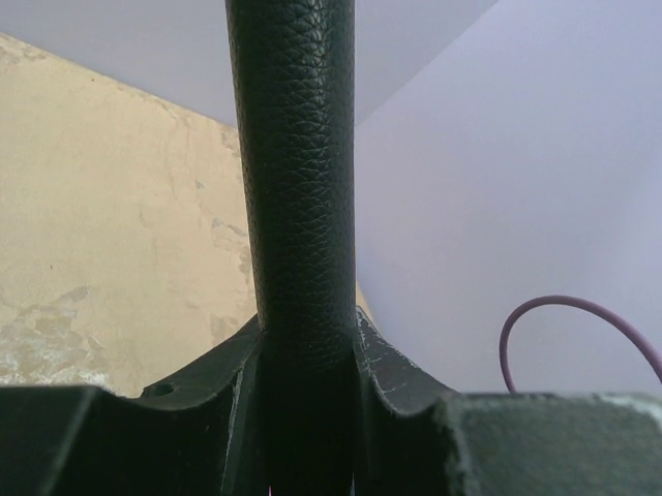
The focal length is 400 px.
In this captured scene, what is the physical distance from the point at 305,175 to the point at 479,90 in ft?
2.658

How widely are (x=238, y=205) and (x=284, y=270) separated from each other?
0.614 meters

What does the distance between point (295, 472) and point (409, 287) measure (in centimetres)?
74.6

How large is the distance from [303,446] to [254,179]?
6.8cm

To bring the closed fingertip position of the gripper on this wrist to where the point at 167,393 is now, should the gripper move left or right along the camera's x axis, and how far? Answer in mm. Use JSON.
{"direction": "left", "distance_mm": 23}

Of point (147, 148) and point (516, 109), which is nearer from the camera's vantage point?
point (147, 148)

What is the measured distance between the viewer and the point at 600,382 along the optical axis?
2.052 feet

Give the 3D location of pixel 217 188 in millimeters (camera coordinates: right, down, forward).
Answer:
(-198, -103, 664)

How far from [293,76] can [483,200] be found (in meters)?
0.740

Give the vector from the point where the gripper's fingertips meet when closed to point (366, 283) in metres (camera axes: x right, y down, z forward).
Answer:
(0.072, 0.047, 0.745)

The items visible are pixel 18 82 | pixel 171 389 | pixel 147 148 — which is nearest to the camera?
pixel 171 389

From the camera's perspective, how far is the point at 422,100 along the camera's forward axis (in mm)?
858

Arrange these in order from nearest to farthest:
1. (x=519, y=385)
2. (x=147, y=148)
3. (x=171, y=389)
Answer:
1. (x=171, y=389)
2. (x=147, y=148)
3. (x=519, y=385)

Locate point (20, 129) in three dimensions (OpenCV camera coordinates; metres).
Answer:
(-0.360, -0.138, 0.452)

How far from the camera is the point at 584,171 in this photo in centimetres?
66.5

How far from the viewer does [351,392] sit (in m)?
0.104

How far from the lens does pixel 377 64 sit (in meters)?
0.805

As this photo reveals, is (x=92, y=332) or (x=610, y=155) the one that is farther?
(x=610, y=155)

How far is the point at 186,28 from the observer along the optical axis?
0.596 meters

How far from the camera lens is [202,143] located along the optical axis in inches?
27.47

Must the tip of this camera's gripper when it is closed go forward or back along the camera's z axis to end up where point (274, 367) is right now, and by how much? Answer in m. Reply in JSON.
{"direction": "back", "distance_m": 0.046}

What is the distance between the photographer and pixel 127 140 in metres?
0.569

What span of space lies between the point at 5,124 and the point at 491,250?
2.406 ft

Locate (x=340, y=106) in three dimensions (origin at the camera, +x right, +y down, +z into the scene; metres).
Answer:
(0.001, -0.032, 0.089)

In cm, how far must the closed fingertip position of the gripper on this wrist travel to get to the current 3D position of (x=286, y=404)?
4.9

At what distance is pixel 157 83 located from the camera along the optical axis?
65.4 cm

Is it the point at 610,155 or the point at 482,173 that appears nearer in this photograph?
the point at 610,155
